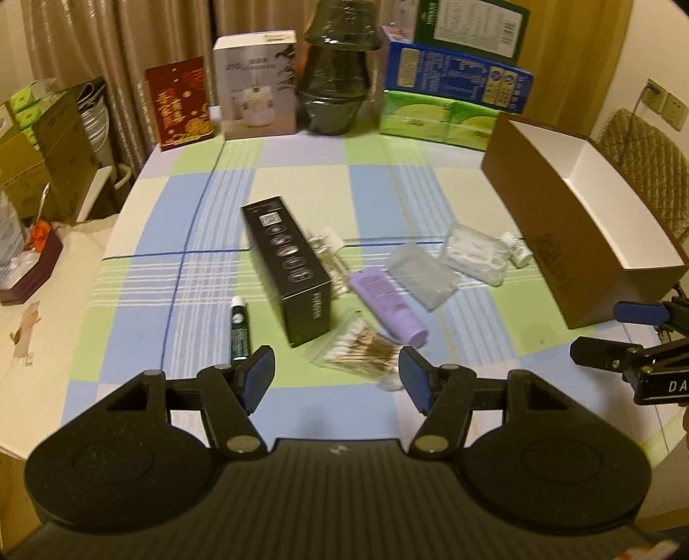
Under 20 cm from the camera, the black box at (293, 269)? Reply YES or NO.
NO

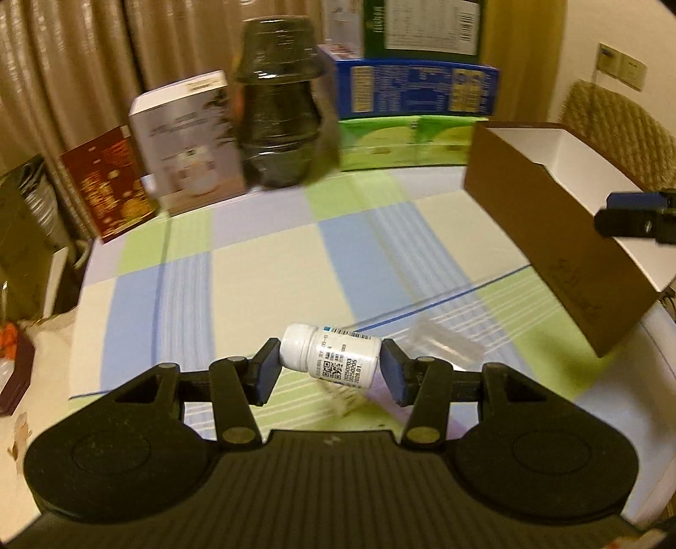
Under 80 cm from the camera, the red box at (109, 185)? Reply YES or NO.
YES

